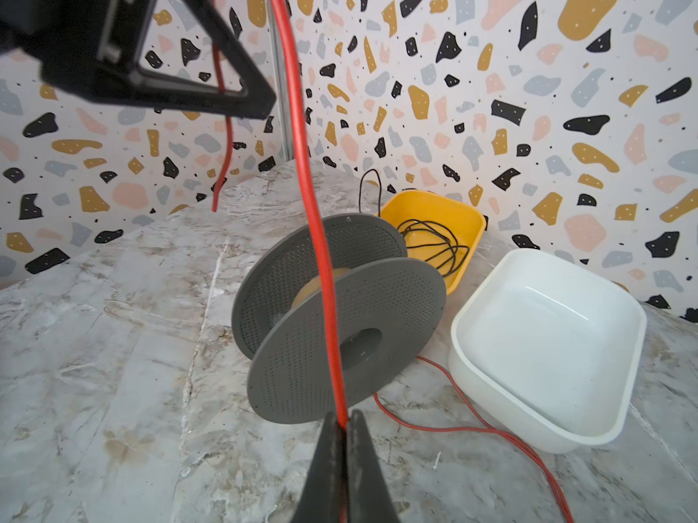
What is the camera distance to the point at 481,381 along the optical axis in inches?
11.72

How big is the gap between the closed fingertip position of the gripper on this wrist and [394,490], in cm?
24.7

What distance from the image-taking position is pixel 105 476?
282 mm

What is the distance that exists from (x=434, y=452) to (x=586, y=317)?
0.290 metres

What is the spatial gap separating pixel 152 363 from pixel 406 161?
0.565 m

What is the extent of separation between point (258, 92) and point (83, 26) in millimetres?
67

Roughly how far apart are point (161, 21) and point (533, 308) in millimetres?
775

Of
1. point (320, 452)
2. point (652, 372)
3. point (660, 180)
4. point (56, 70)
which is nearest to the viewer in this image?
point (320, 452)

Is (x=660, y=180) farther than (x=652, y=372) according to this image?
Yes

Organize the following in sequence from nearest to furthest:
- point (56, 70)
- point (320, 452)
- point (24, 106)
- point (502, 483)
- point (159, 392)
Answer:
point (320, 452) → point (56, 70) → point (502, 483) → point (159, 392) → point (24, 106)

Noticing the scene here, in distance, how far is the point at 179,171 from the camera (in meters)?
0.647

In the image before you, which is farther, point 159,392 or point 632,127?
point 632,127

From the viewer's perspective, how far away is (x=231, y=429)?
31.5cm

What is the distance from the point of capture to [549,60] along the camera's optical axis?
0.420 meters

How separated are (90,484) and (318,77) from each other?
746 millimetres

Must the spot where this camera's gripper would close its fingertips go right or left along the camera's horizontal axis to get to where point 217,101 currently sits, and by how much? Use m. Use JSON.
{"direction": "left", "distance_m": 0.062}

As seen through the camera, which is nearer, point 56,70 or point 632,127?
point 56,70

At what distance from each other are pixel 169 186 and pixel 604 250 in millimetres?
838

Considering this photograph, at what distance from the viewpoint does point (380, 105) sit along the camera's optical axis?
616 mm

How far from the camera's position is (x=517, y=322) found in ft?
1.382

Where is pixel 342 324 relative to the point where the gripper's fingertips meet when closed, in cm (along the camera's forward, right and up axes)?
(13.7, -0.3, 0.3)

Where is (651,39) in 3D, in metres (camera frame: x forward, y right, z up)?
(0.355, 0.359, 0.247)

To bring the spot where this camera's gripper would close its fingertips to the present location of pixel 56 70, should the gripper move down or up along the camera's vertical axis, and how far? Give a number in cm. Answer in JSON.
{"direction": "up", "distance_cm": 11.5}

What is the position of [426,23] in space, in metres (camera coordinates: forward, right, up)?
(0.492, 0.130, 0.373)

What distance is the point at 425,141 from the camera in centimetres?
59.2

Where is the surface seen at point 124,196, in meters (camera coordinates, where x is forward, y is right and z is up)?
(0.584, -0.452, 0.123)

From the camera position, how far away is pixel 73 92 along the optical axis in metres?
0.110
